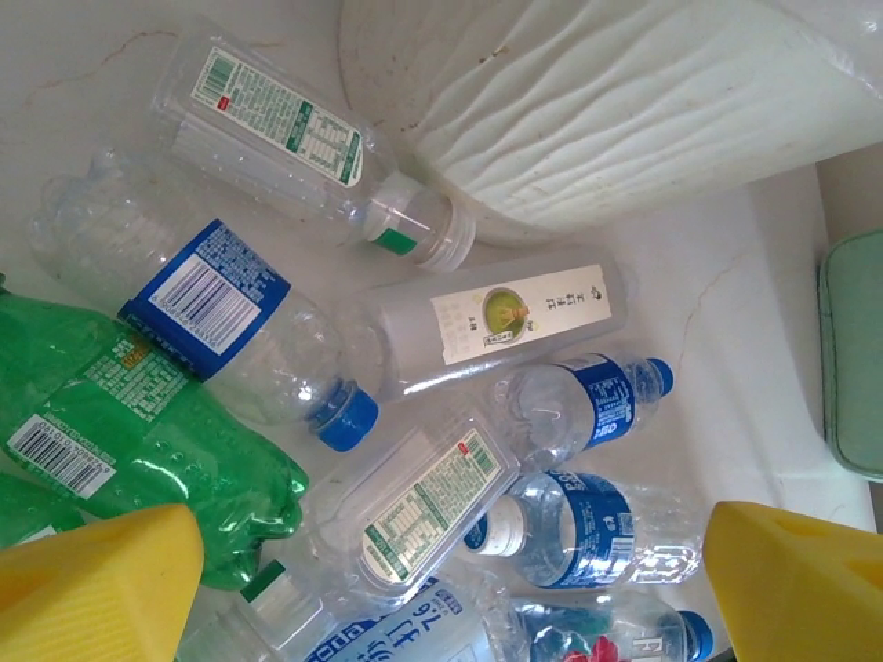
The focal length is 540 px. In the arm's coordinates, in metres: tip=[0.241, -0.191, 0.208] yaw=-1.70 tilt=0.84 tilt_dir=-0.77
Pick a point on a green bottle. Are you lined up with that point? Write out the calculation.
Green bottle: at (126, 414)
Where the gripper would land if lowered vertically: (252, 482)
Error right in the picture ≈ -0.045 m
Error up in the picture ≈ 0.025 m
Picture right, in the arm's axes = (cos(yaw), sin(yaw)) = (cos(-1.70), sin(-1.70)) = (-0.129, -0.992)
Picture up, in the arm's axes = (-sin(yaw), cos(yaw)) = (0.992, -0.129)
Move = error right · picture right + error up · picture up = -0.045 · (-0.129, -0.992) + 0.025 · (0.992, -0.129) = (0.031, 0.041) m
Target = tip + move = (0.241, -0.191) + (0.031, 0.041) = (0.272, -0.150) m
Length of the move = √(0.031² + 0.041²) = 0.051 m
Lined up (within 0.02 m)? 0.051 ≥ 0.02, so no
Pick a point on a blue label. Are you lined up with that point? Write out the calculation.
Blue label: at (206, 297)
Where the gripper would land if lowered vertically: (252, 482)
Error right in the picture ≈ -0.022 m
Error up in the picture ≈ 0.070 m
Picture right, in the arm's axes = (cos(yaw), sin(yaw)) = (cos(-1.70), sin(-1.70)) = (-0.129, -0.992)
Picture up, in the arm's axes = (-sin(yaw), cos(yaw)) = (0.992, -0.129)
Move = error right · picture right + error up · picture up = -0.022 · (-0.129, -0.992) + 0.070 · (0.992, -0.129) = (0.072, 0.013) m
Target = tip + move = (0.241, -0.191) + (0.072, 0.013) = (0.313, -0.178) m
Length of the move = √(0.072² + 0.013²) = 0.073 m
Lined up (within 0.02 m)? 0.073 ≥ 0.02, so no
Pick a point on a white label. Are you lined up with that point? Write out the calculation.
White label: at (511, 315)
Where the gripper would land if lowered vertically: (252, 482)
Error right in the picture ≈ 0.124 m
Error up in the picture ≈ 0.079 m
Picture right, in the arm's axes = (cos(yaw), sin(yaw)) = (cos(-1.70), sin(-1.70)) = (-0.129, -0.992)
Picture up, in the arm's axes = (-sin(yaw), cos(yaw)) = (0.992, -0.129)
Move = error right · picture right + error up · picture up = 0.124 · (-0.129, -0.992) + 0.079 · (0.992, -0.129) = (0.062, -0.133) m
Target = tip + move = (0.241, -0.191) + (0.062, -0.133) = (0.303, -0.324) m
Length of the move = √(0.062² + (-0.133)²) = 0.147 m
Lined up (within 0.02 m)? 0.147 ≥ 0.02, so no
